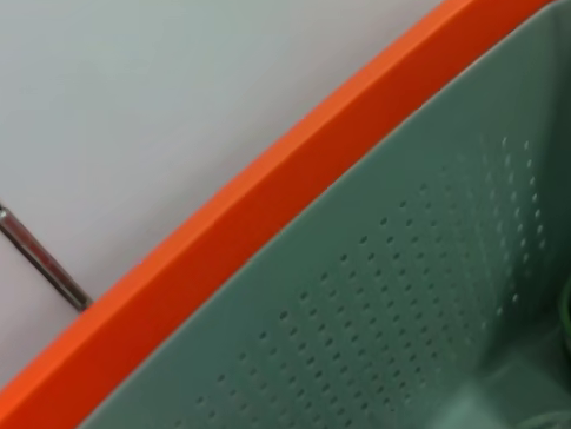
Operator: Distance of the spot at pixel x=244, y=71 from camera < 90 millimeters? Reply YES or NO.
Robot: NO.
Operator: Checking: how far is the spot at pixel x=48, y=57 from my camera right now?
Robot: Approximately 196 millimeters.
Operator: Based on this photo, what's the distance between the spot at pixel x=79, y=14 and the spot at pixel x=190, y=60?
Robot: Approximately 36 millimeters.
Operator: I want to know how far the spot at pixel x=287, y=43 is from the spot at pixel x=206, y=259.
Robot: Approximately 80 millimeters.
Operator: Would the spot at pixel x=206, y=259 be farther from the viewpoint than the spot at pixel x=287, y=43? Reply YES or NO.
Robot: NO.
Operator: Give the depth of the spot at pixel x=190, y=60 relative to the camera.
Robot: Approximately 220 millimeters.
